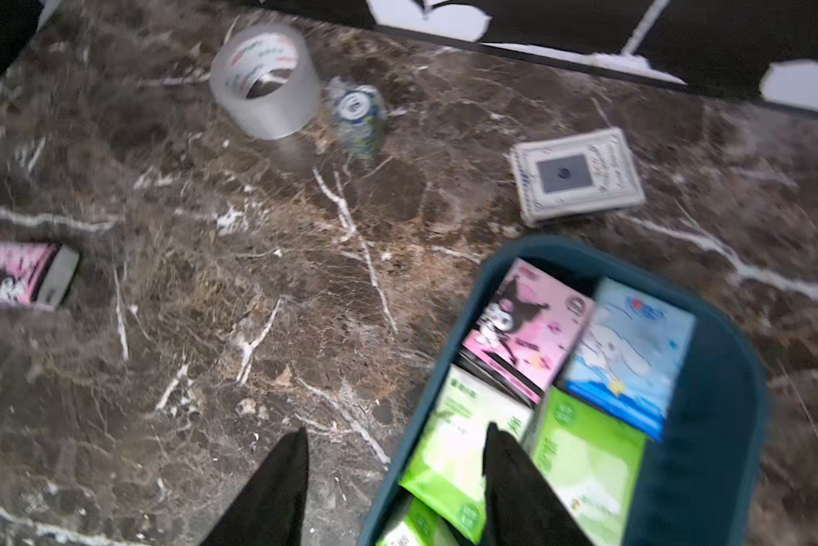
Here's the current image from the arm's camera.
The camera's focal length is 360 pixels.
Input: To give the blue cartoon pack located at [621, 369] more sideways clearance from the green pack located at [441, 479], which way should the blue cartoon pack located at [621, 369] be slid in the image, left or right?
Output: right
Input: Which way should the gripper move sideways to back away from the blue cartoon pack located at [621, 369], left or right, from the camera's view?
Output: left
